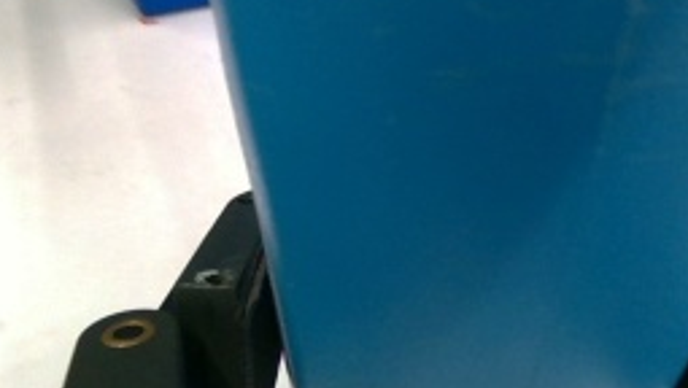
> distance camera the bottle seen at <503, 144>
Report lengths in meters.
about 0.046 m
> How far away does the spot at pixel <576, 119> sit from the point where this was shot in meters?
about 0.044 m
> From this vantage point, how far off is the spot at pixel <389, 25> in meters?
about 0.042 m
